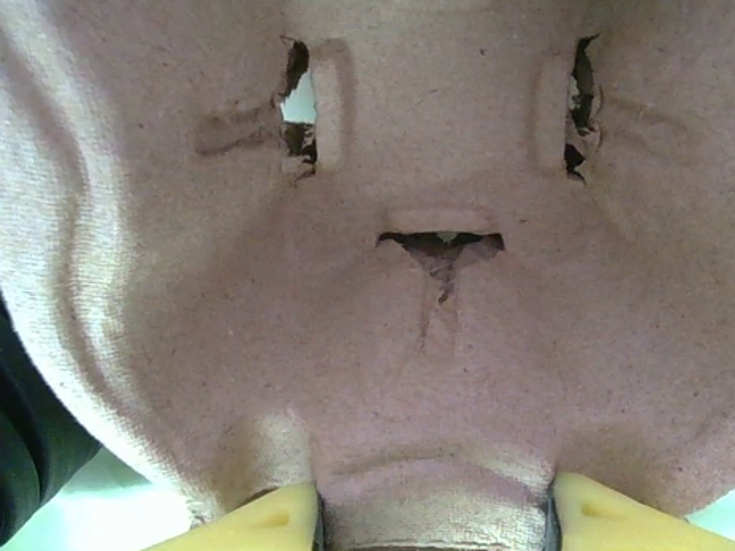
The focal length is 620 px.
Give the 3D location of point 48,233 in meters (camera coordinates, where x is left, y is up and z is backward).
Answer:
(0.037, 0.005, -0.075)

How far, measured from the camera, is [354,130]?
0.368ft

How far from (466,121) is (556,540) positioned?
7.1 centimetres

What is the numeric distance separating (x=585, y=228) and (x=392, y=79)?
4.3 cm

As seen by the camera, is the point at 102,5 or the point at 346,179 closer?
the point at 102,5

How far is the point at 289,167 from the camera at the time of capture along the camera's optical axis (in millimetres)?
112

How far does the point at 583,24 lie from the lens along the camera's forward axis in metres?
0.10

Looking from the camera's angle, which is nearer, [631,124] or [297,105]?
[631,124]

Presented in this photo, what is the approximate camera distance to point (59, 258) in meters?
0.08

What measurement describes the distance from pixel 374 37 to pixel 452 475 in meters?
0.07

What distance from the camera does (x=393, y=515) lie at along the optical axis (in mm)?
84

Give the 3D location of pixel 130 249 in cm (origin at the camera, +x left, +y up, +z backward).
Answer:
(2.9, 0.3, -8.0)

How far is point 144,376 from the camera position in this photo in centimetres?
8.6

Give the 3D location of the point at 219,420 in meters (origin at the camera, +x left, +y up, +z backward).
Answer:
(0.021, -0.021, -0.092)

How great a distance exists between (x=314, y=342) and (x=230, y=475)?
0.02 meters

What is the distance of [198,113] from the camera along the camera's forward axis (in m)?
0.09

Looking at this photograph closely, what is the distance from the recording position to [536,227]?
0.358ft

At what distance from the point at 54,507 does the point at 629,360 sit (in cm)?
20.9

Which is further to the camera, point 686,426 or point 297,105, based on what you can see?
point 297,105

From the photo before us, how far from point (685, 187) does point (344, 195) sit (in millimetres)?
59

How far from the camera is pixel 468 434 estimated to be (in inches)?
3.37
